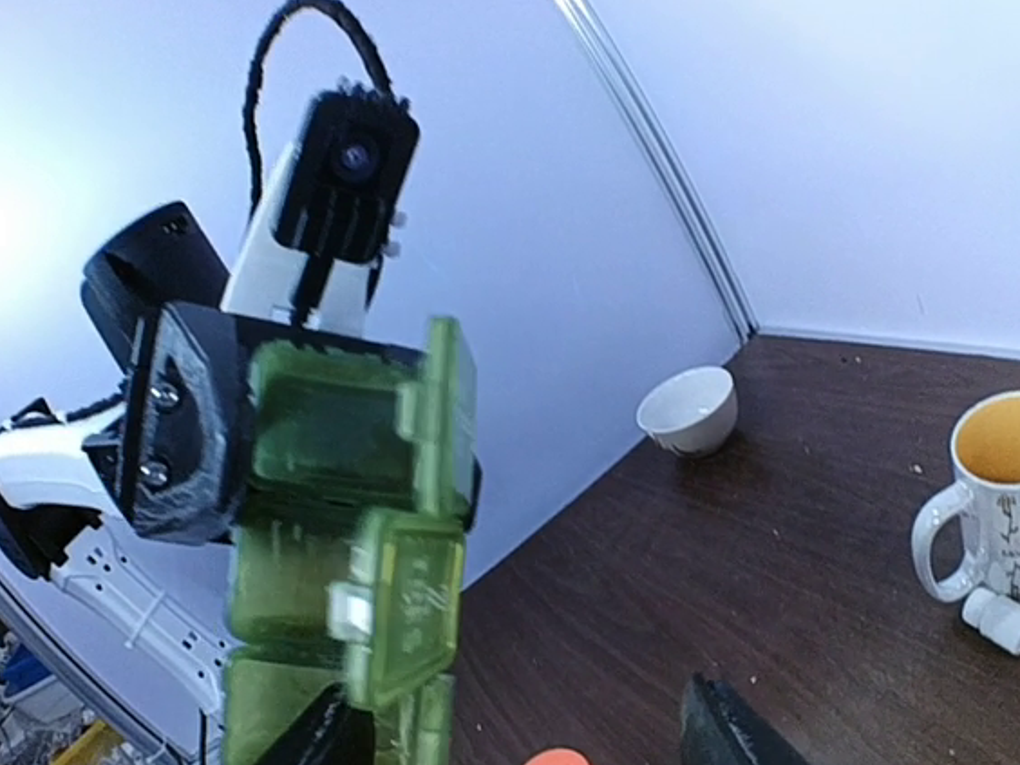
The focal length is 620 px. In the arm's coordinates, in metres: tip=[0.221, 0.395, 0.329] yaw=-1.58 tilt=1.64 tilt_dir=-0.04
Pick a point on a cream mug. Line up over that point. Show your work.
Cream mug: pixel (1015, 494)
Going straight down, the gripper lands at: (525, 715)
Gap right in the image ≈ 0.207 m
Gap up in the image ≈ 0.158 m
Image right, in the arm's axes = (cos(yaw), sin(yaw)) = (cos(-1.58), sin(-1.58)) = (-0.009, -1.000)
Image up, in the arm's axes = (-sin(yaw), cos(yaw)) = (1.000, -0.009)
Move = gap right · image right + gap up · image up = 0.207 · (-0.009, -1.000) + 0.158 · (1.000, -0.009) = (0.156, -0.208) m
New position = tip + move = (0.221, 0.395) + (0.156, -0.208) = (0.377, 0.187) m
Distance to move = √(0.156² + (-0.208)²) = 0.260 m
Lined up already (within 0.02 m)? 0.260 ≥ 0.02, so no
